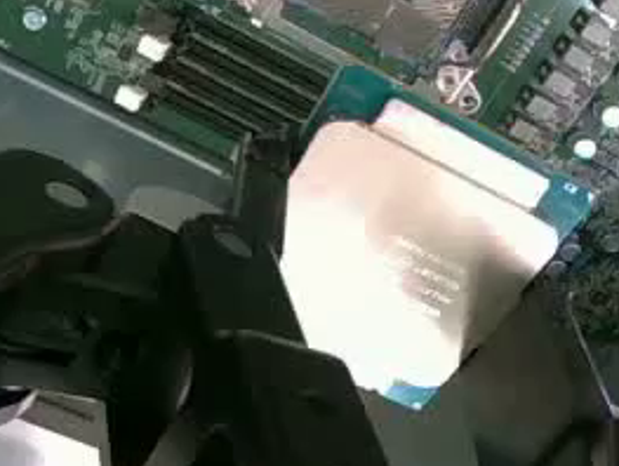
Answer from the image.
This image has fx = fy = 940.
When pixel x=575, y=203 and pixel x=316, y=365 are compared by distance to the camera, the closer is pixel x=316, y=365.
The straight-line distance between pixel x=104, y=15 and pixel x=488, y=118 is 5.5 inches.
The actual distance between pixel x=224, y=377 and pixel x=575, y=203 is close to 3.5 inches.
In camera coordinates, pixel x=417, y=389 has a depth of 6.7 inches.
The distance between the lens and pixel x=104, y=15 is 12.8 inches.
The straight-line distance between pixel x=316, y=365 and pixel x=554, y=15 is 10.1 inches.
